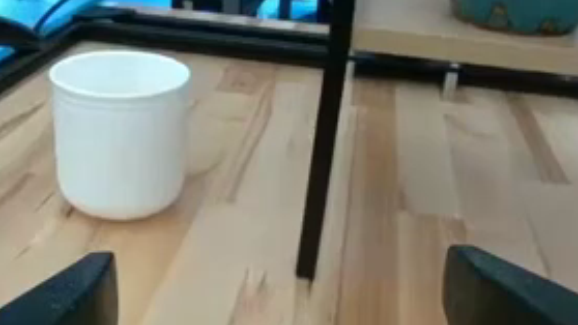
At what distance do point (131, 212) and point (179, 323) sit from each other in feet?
0.326

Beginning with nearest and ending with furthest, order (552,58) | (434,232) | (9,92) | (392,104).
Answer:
(552,58) < (434,232) < (9,92) < (392,104)

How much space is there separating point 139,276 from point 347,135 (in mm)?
268

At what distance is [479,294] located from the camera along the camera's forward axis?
0.319ft

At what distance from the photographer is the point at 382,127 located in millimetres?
619

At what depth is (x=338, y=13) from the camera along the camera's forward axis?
1.073ft

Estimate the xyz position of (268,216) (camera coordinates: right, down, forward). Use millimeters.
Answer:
(-16, 36, 455)

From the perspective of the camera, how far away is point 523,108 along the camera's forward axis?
70.1 centimetres

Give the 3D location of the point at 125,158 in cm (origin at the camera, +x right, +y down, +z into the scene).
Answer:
(-10.0, -0.2, 39.7)

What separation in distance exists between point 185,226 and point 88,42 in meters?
0.416

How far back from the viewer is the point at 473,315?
3.89 inches

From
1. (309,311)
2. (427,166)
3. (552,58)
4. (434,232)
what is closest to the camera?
(552,58)

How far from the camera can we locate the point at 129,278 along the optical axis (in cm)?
37.5

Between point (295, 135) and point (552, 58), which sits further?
point (295, 135)

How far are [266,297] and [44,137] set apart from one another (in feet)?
0.861

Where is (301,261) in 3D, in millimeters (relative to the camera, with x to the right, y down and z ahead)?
(6, 58, 395)

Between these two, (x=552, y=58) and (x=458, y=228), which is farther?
(x=458, y=228)

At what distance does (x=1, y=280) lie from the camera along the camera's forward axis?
1.177 ft

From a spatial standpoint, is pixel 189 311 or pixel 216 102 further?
pixel 216 102

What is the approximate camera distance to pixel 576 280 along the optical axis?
425 mm

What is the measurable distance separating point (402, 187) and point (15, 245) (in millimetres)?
280

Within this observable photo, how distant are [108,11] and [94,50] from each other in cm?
9.2

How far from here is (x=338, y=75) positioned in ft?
1.126
